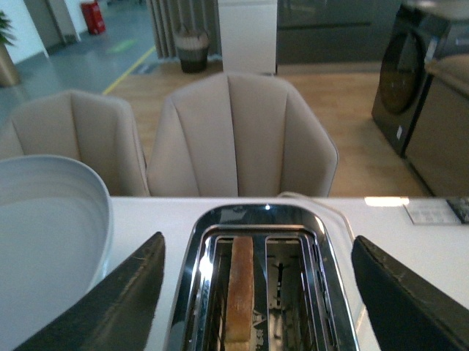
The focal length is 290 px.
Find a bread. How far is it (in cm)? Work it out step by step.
Pixel: (239, 301)
Opposite edges: (228, 293), (253, 295)
Apparent span = √((253 − 228)² + (295 − 293)²) = 25 px
Real span ≈ 2.0 cm
Depth = focal length × real span ÷ apparent span = 290 × 2.0 ÷ 25 = 23.2 cm
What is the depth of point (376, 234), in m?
0.552
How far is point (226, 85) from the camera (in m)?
0.789
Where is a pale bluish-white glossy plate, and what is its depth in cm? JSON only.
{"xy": [56, 210], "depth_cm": 21.6}
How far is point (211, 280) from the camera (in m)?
0.286
